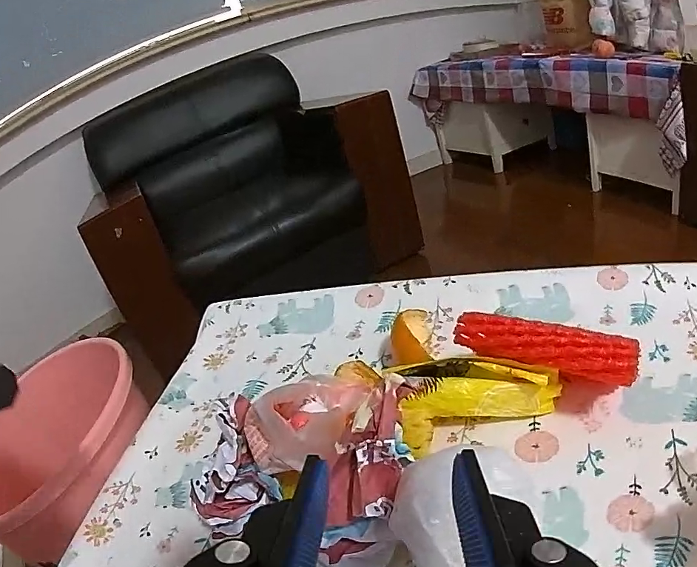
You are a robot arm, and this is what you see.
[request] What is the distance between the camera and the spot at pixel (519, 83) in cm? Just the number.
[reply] 157
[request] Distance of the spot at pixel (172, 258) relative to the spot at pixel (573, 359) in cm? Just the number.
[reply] 107
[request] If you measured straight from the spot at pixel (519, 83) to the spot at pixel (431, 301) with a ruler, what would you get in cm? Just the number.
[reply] 159
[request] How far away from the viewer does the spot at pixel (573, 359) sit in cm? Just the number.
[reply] 19
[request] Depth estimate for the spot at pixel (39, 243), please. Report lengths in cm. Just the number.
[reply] 150
